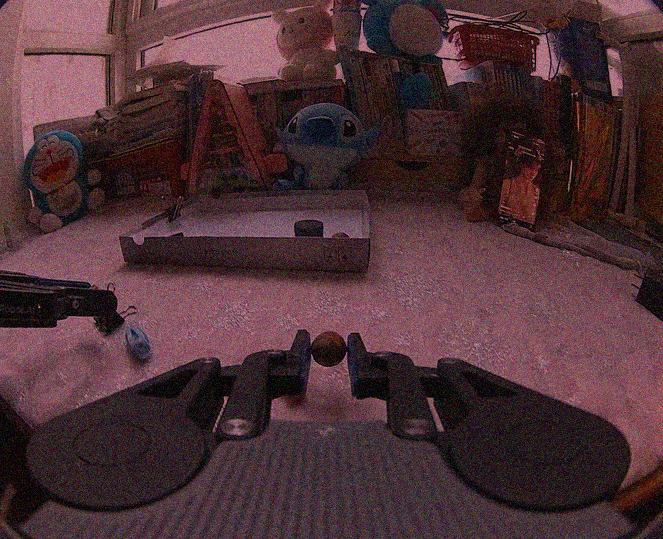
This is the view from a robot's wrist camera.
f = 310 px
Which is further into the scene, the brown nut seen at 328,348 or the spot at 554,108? The spot at 554,108
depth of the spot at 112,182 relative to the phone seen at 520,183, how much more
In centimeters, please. Approximately 23.0 cm
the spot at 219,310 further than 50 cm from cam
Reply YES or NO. NO
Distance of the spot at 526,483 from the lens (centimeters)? Approximately 3.4 cm
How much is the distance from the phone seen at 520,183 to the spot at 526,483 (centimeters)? Approximately 51.3 cm
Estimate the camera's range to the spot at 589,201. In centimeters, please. Approximately 50.4 cm
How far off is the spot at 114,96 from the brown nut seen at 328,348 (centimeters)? Approximately 111.4 cm
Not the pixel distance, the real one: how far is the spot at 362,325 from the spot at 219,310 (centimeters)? Approximately 11.9 cm
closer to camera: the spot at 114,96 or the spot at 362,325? The spot at 362,325
